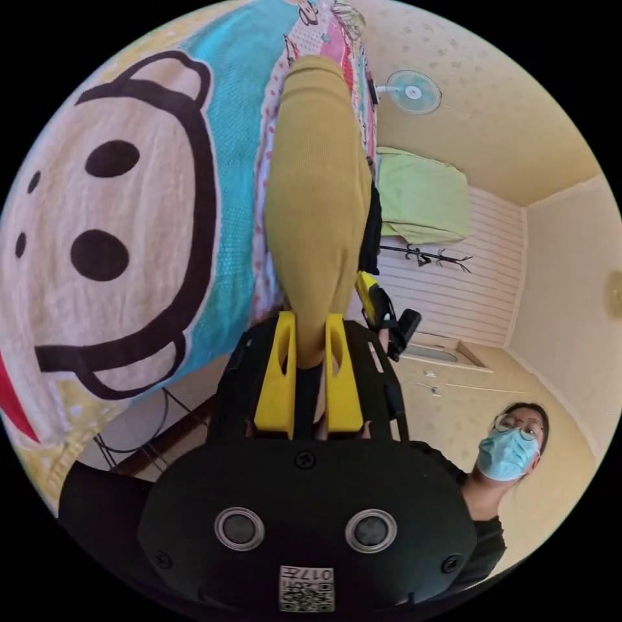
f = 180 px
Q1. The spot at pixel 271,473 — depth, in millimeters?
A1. 41 mm.

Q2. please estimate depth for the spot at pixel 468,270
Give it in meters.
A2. 1.832 m.

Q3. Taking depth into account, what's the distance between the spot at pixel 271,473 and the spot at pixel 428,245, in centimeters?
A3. 248.9 cm.

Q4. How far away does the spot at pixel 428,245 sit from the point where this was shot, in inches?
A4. 73.7 in.

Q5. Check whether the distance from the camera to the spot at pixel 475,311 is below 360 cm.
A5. Yes.

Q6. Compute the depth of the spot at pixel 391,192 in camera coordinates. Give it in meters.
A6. 1.599 m.

